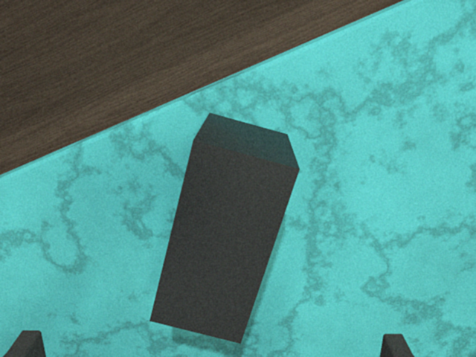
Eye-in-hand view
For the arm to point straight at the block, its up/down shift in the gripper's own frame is two centimetres up.
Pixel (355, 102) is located fourteen centimetres from the end effector's fingertips.
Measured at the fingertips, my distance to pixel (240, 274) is five centimetres.
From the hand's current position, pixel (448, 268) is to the right.
